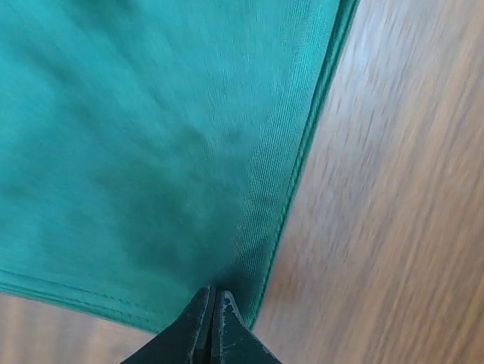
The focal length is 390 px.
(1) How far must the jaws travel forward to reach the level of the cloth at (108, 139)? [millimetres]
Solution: About 36 millimetres, forward only.
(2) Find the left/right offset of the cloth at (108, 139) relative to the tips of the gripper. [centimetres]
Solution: Best guess: 3.7 centimetres to the left.
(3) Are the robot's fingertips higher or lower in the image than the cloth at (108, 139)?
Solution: In the image, the robot's fingertips appear lower than the cloth at (108, 139).
